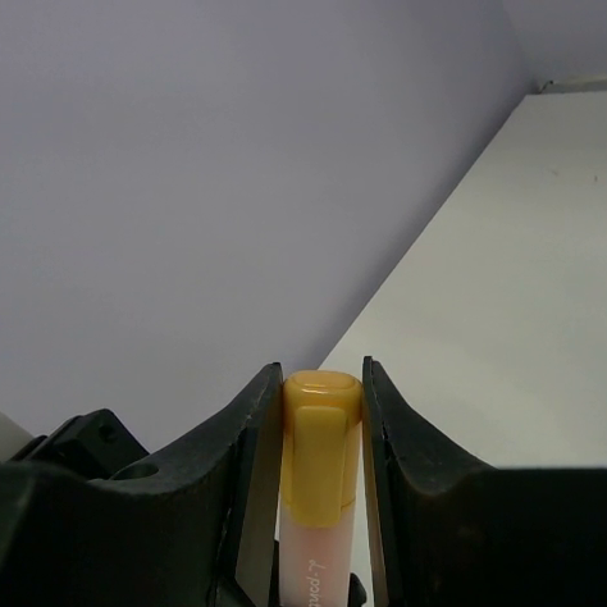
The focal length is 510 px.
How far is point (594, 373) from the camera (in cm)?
41.3
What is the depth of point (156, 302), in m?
0.54
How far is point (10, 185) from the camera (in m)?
0.44
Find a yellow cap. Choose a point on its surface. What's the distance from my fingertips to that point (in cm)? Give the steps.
Where the fingertips would meet: pixel (324, 376), depth ~ 14.9 cm
Yellow cap: pixel (320, 400), depth ~ 14.2 cm
Ahead = object depth - fingertip depth = 14.2 - 14.9 = -0.7 cm
Right of the fingertips ~ -0.1 cm
Down from the fingertips ~ 0.6 cm
Total distance = sqrt(ahead**2 + right**2 + down**2) = sqrt((-0.7)**2 + (-0.1)**2 + 0.6**2) = 0.9 cm
